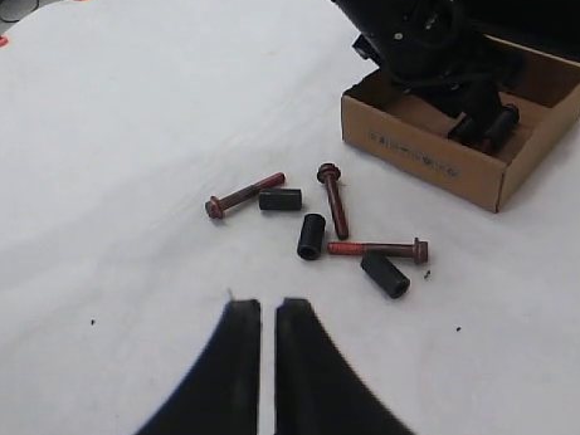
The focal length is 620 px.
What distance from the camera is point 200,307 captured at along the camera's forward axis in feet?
1.468

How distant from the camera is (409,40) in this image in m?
0.421

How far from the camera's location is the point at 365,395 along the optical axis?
0.276ft

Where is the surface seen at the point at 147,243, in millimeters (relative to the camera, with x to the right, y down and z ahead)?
(-115, 21, 493)

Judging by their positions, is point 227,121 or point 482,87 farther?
point 227,121

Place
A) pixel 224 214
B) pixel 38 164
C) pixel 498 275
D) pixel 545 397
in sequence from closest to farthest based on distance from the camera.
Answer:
pixel 545 397, pixel 498 275, pixel 224 214, pixel 38 164

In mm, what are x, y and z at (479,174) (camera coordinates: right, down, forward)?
(142, -33, 464)

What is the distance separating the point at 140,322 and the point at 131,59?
1.170 feet

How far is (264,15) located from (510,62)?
340 millimetres

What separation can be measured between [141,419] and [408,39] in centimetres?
30.6

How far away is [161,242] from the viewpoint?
1.616ft

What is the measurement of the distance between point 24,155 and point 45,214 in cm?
9.4

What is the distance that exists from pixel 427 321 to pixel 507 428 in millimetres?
80

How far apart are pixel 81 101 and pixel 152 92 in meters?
0.077

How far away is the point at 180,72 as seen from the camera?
65.5cm

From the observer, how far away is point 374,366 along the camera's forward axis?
1.333 ft

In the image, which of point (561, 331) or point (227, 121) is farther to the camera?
point (227, 121)

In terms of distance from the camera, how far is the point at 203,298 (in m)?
0.452

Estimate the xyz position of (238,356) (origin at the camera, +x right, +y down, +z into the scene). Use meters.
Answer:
(-0.008, 0.020, 0.091)

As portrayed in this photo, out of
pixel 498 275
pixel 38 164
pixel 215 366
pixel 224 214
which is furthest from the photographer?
pixel 38 164

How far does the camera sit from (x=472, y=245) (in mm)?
462

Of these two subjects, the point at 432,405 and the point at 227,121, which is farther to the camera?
the point at 227,121

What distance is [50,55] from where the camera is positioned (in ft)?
2.302
